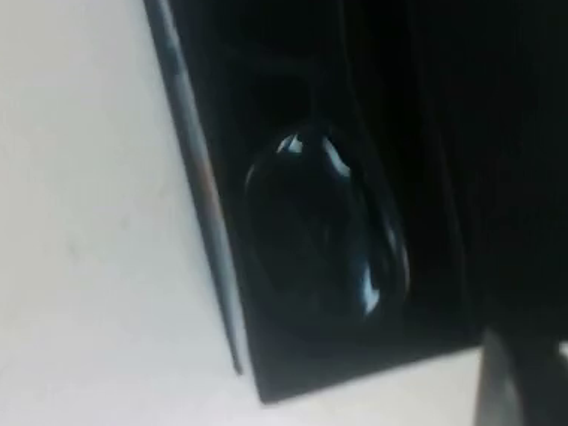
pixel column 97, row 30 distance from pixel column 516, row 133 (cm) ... 12
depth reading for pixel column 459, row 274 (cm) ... 24
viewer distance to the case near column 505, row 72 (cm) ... 23
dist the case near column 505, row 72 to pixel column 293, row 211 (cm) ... 6
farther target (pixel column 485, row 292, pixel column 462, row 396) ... pixel column 462, row 396
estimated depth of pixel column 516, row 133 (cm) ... 24
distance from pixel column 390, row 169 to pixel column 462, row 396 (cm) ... 9
